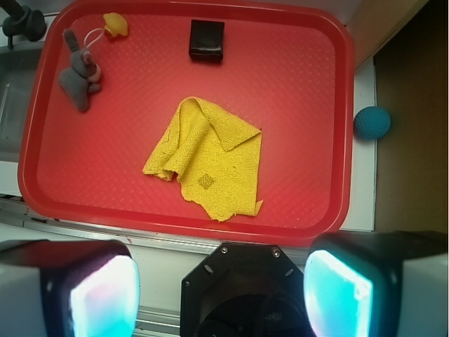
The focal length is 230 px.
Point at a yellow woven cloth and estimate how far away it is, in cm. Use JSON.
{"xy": [210, 158], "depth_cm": 29.5}
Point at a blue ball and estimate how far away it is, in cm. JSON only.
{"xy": [372, 123], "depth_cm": 28.2}
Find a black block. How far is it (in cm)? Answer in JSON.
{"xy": [207, 39], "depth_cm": 29.0}
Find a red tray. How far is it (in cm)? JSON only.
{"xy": [295, 217], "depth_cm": 29.3}
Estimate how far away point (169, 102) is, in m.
0.304
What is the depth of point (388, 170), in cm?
27.8
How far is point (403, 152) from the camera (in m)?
0.255
